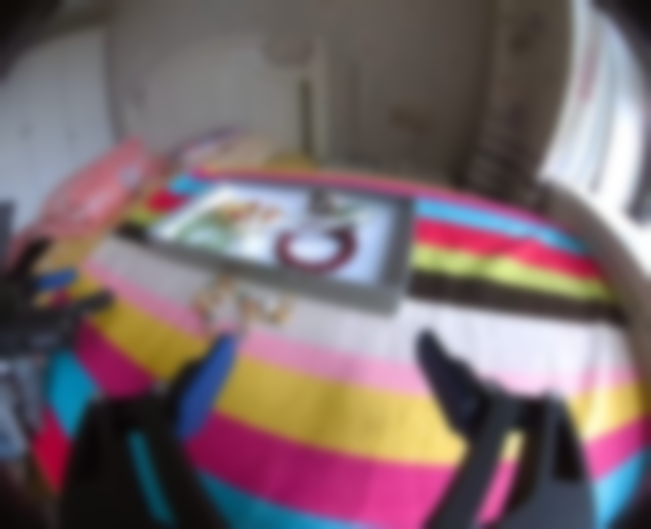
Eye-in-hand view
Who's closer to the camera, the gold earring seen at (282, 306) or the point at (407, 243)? The gold earring seen at (282, 306)
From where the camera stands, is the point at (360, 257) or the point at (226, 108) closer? The point at (360, 257)
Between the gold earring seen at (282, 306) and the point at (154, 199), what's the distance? Around 39.3 centimeters
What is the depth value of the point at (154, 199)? Around 39.0 centimeters
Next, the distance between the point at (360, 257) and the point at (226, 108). Around 123.9 centimeters
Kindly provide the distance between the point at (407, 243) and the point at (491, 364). Around 13.6 centimeters
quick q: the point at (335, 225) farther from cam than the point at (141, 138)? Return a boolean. False
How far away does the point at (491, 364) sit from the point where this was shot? Around 14.8 centimeters
